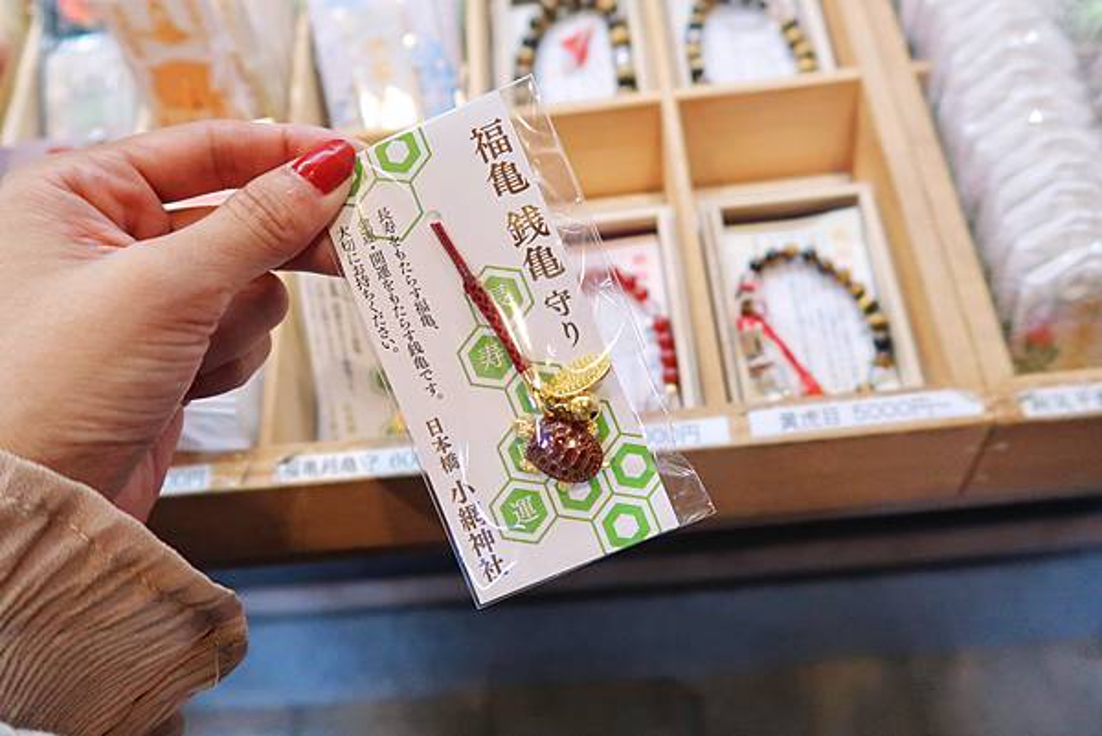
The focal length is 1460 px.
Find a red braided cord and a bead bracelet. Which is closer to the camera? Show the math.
Red braided cord: pixel (480, 298), depth ≈ 37.1 cm
Bead bracelet: pixel (764, 331), depth ≈ 55.2 cm
Depths: 37.1 < 55.2
Closer to the camera: red braided cord
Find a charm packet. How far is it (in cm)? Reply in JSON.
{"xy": [507, 345], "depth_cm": 37.1}
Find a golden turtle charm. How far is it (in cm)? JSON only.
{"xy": [551, 395], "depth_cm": 37.0}
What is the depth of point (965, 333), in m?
0.47
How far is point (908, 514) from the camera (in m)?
0.52
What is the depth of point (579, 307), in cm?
37.4
